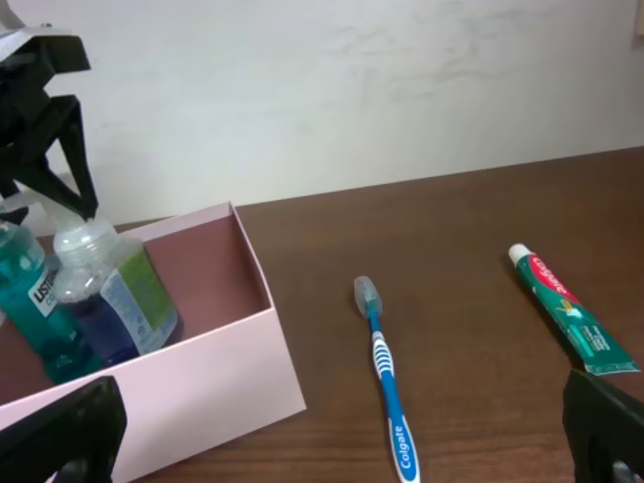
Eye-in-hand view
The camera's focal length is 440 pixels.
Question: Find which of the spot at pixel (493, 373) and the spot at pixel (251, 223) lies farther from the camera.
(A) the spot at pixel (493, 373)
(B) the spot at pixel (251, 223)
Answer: (B) the spot at pixel (251, 223)

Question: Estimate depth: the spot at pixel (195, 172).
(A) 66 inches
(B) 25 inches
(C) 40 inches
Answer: (B) 25 inches

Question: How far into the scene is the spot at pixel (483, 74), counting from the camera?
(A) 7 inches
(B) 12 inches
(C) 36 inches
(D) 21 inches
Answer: (D) 21 inches

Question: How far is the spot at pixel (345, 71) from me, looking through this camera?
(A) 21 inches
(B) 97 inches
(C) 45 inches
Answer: (A) 21 inches

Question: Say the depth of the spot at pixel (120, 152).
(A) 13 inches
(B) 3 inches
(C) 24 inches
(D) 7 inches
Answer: (C) 24 inches

